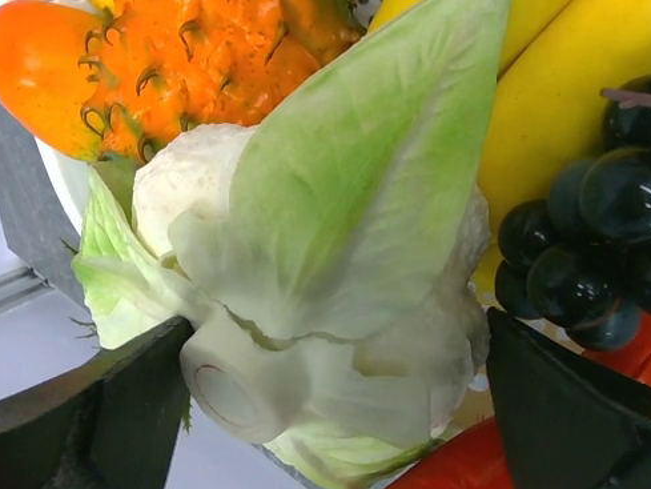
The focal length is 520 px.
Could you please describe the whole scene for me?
Two dark gripper jaws are on either side of a pale, cauliflower-like vegetable with light green leaves. Around it are a bumpy orange item, smooth yellow items, dark grape-like fruit and some red produce. A grey and pale surface shows at the left.

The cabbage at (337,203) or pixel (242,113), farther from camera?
Pixel (242,113)

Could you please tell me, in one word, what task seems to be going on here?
Grasping

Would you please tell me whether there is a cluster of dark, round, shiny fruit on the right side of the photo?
Yes, there is a cluster of dark, shiny, grape-like fruit on the right.

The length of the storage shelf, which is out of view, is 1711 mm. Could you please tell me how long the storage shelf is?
The storage shelf is 1711 mm long.

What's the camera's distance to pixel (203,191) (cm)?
12.3cm

